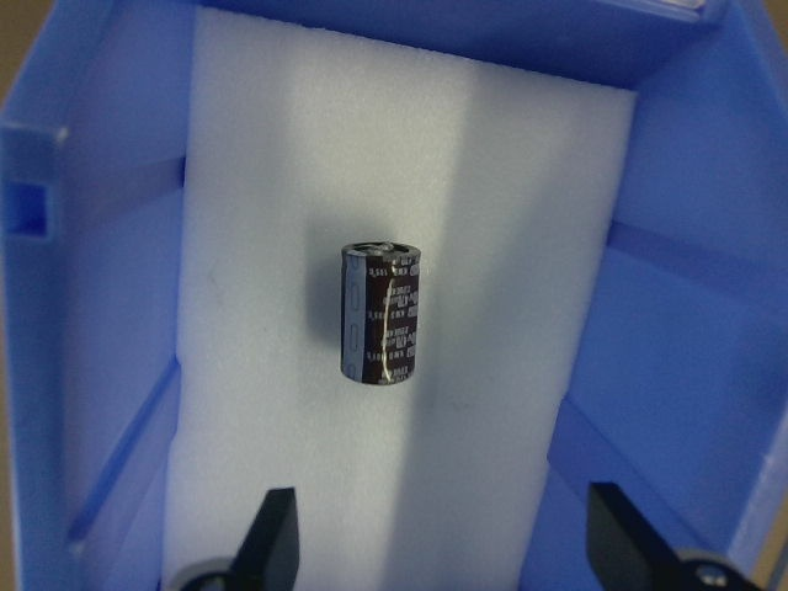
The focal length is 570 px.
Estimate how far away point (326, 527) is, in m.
0.282
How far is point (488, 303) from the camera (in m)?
0.259
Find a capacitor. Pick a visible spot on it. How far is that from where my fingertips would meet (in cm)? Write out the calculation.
Where the fingertips would meet: at (439, 505), depth ≈ 16.0 cm
Capacitor: at (378, 270), depth ≈ 20.6 cm
Ahead = object depth − fingertip depth = 20.6 − 16.0 = 4.6 cm
Right of the fingertips ≈ -1.9 cm
Down from the fingertips ≈ -6.8 cm
Total distance = √(ahead² + right² + down²) = √(4.6² + (-1.9)² + (-6.8)²) = 8.4 cm
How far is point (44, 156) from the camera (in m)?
0.118
